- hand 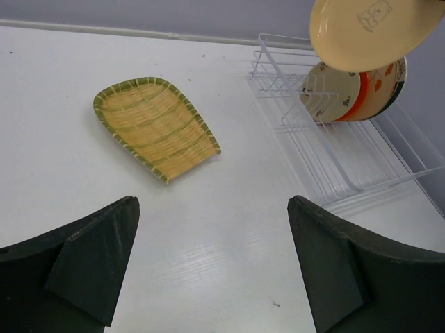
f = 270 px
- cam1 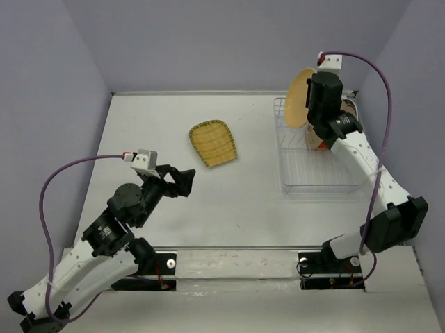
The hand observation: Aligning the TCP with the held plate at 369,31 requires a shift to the right.
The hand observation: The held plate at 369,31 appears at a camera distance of 433 mm.
